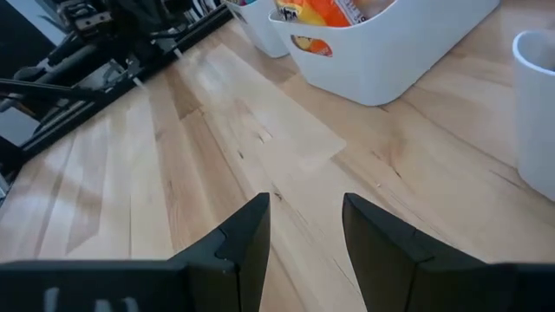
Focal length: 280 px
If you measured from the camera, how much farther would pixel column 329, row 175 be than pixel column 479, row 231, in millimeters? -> 69 mm.
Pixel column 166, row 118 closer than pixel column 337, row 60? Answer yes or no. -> No.
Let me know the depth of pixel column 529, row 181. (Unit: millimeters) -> 152 mm.
